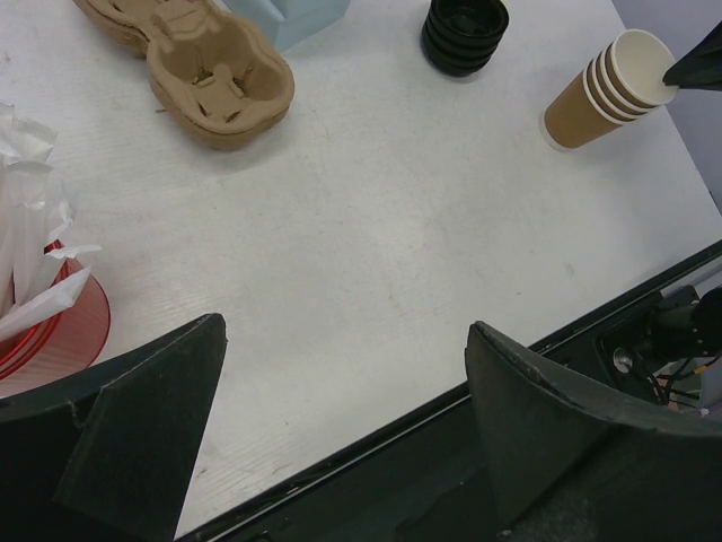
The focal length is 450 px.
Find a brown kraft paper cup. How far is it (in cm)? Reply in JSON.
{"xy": [572, 121], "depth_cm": 52.2}
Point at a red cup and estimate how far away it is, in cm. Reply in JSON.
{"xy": [63, 344], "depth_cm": 25.2}
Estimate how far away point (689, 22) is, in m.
0.67
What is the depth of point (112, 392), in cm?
8.4
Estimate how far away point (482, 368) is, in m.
0.13
